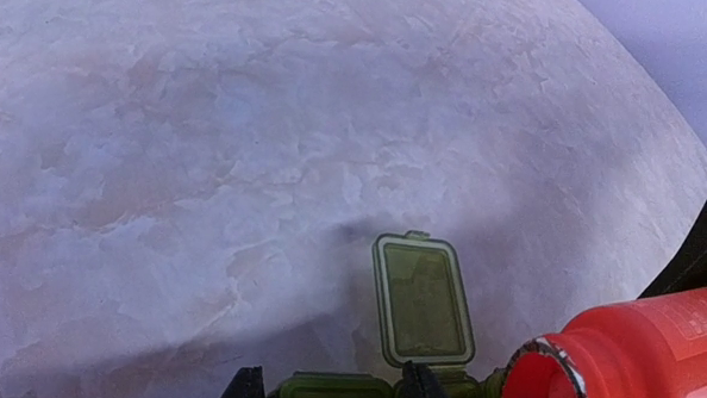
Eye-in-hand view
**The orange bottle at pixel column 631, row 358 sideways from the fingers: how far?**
right: 5.8 cm

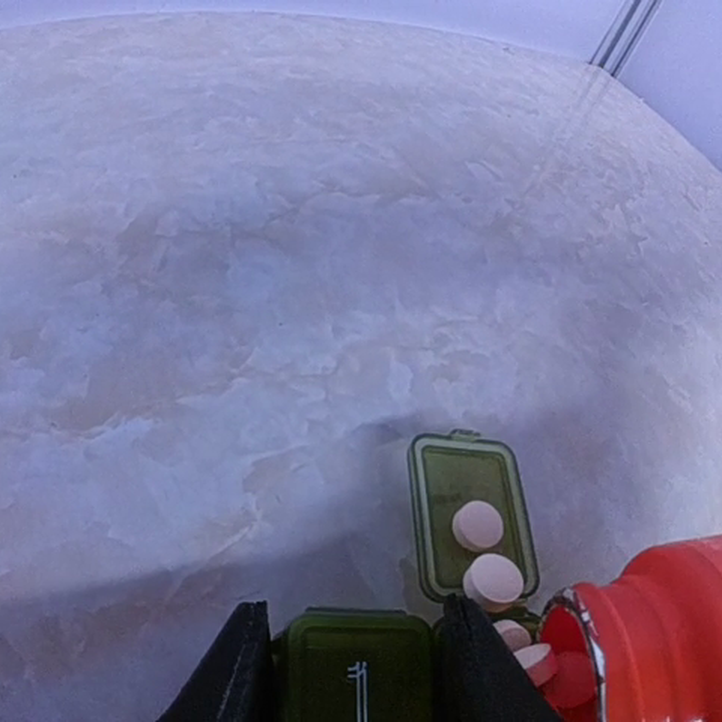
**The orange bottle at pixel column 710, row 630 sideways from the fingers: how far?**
right: 4.7 cm

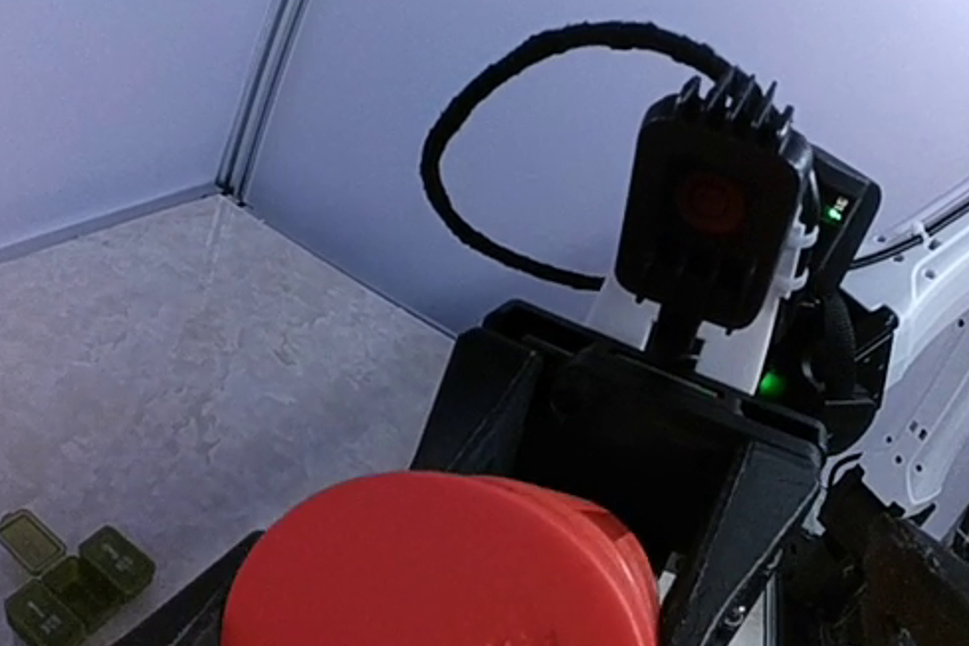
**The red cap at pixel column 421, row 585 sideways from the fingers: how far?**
left: 1.8 cm

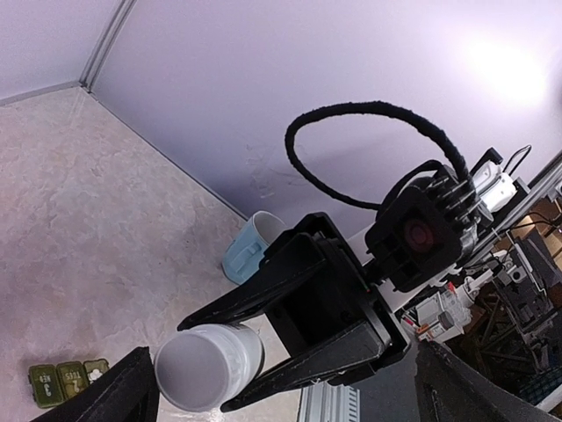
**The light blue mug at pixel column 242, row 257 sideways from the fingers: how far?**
left: 5.9 cm

